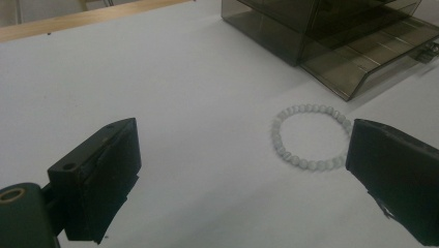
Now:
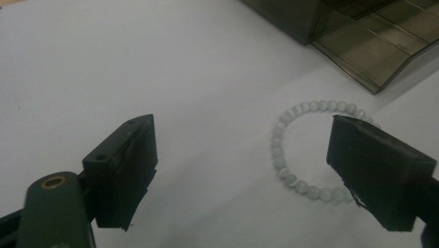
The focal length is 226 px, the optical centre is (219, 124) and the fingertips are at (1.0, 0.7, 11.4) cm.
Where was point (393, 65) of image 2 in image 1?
[358, 80]
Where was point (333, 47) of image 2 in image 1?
[316, 68]
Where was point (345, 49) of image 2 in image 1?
[325, 69]
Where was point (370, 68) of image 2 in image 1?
[343, 83]
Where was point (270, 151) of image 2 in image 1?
[270, 138]
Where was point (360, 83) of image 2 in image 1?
[336, 93]
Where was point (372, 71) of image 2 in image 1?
[344, 85]
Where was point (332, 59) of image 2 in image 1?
[316, 76]
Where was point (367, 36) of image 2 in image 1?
[341, 61]
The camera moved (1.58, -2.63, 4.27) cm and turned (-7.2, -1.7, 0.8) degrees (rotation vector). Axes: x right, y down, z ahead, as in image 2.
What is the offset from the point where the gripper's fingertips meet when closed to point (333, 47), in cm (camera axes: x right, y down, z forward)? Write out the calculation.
In image 1: (316, 68)
Lens distortion: small, but the shift is too small to rely on once the turn is undone
Estimated depth ≈ 16.0 cm
Right of the camera = (x - centre x) · depth / focal length = (333 - 219) · 16.0 / 226 = 8.1 cm
Down from the camera = (y - centre y) · depth / focal length = (47 - 124) · 16.0 / 226 = -5.5 cm
Offset = (right, down, depth) - fingertips = (8.1, -5.5, 16.0) - (1.0, 0.7, 11.4) = (7.1, -6.2, 4.6) cm
Would closing now pinch that exact spot? no
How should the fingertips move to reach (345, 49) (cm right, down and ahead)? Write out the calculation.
In image 1: (325, 69)
Lens distortion: small
Without the rotation = (325, 69) rotated by (7.2, 1.7, -0.8) degrees = (337, 35)
Shift in y = 35 - 49 = -14 px
Pixels from centre = 35 - 124 = -89 px
Depth = (focal length · move down - pixels from centre · move ahead) / shift = (226 · (-2.63) - (-89) · 4.27) / (-14) = (-594.38 - (-380.03)) / (-14) = -214.35 / (-14) = 15.3 cm
Right of the camera = (x - centre x) · depth / focal length = (345 - 219) · 15.3 / 226 = 8.5 cm
Down from the camera = (y - centre y) · depth / focal length = (49 - 124) · 15.3 / 226 = -5.1 cm
Offset = (right, down, depth) - fingertips = (8.5, -5.1, 15.3) - (1.0, 0.7, 11.4) = (7.5, -5.8, 3.9) cm
Would closing now pinch that exact spot? no
